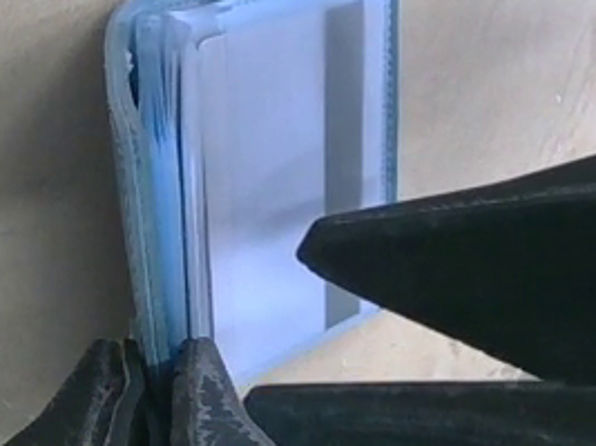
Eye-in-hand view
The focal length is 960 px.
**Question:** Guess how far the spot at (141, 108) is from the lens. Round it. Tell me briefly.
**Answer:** Roughly 0.19m.

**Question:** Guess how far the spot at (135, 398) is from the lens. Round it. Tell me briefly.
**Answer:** It's 0.11m away.

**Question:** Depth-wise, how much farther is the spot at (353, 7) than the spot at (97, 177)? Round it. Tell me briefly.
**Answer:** Roughly 0.03m farther from the camera.

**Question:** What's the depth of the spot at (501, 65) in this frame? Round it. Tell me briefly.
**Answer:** Approximately 0.30m.

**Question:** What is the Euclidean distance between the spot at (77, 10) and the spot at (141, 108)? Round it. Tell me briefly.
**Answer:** That's roughly 0.02m.

